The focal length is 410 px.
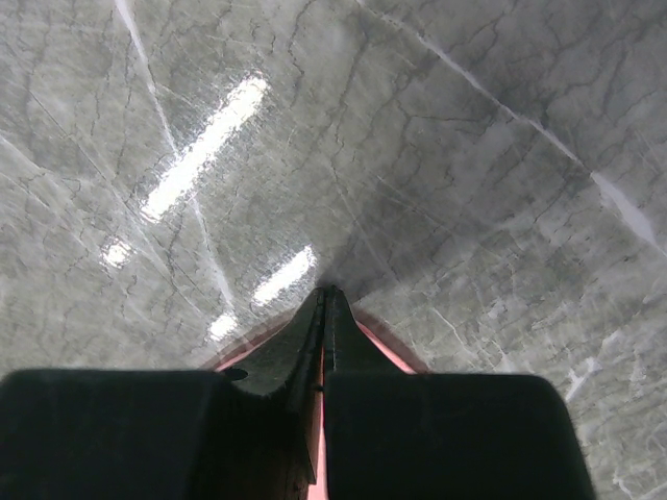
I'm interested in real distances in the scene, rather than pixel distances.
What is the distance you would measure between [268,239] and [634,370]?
0.484 feet

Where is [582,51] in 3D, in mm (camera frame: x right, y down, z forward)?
(59, -48, 99)

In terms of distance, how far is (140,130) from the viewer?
122 mm

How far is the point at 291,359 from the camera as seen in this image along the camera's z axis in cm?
8.4

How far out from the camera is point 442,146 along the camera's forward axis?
0.115 metres

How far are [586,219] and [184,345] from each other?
0.518 ft

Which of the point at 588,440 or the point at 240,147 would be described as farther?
the point at 588,440

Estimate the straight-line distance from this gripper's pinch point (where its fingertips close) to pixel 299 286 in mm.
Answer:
11

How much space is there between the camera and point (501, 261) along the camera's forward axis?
0.135m

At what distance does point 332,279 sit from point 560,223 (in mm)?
76

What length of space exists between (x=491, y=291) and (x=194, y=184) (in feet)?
0.346

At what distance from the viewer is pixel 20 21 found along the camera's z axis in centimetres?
10.8

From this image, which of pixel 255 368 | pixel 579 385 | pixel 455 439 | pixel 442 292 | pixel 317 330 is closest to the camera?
pixel 455 439

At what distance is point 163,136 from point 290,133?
3.9cm

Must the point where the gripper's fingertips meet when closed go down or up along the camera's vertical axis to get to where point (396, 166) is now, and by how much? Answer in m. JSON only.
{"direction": "up", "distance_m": 0.042}

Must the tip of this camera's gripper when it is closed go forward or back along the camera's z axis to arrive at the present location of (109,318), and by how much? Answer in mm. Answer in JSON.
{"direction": "forward", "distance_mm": 20}

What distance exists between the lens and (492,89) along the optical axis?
106 mm

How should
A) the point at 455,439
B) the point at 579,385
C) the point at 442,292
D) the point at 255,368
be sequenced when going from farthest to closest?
the point at 579,385, the point at 442,292, the point at 255,368, the point at 455,439

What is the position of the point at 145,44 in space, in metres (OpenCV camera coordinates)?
(-0.052, -0.054, 0.108)

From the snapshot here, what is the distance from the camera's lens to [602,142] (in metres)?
0.110

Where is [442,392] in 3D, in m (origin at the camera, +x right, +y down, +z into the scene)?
(0.008, 0.012, 0.033)

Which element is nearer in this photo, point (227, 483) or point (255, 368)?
point (227, 483)

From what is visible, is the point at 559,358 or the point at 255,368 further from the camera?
the point at 559,358

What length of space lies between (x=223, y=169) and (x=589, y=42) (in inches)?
4.07

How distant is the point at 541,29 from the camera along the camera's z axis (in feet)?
0.319

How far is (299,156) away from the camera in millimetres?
121

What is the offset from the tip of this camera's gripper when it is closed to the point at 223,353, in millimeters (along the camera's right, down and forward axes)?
(-45, 26, 24)
